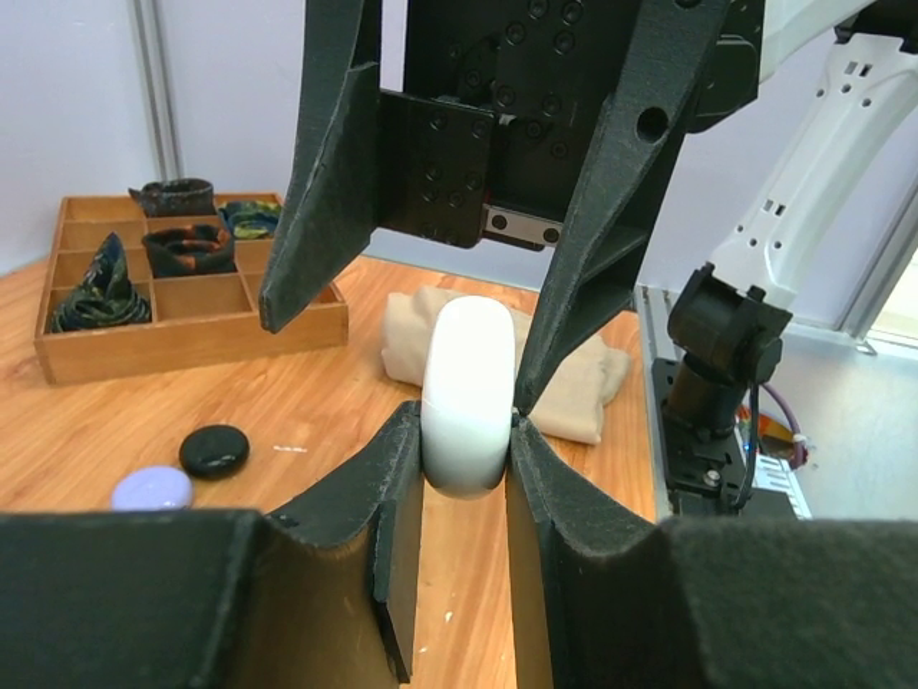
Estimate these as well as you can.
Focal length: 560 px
If you stood facing the lens, would the small white earbud seen at (466, 395) be on your right compared to the black disc?
=> No.
If arms enter from the left and right edges of the photo and the nearer arm always does the grasp, should the left arm take the black disc?
=> Yes.
Adding atmospheric haze in post, where far objects fade toward gray, which of the small white earbud seen at (466, 395) or the black disc would keep more of its original color?
=> The small white earbud.
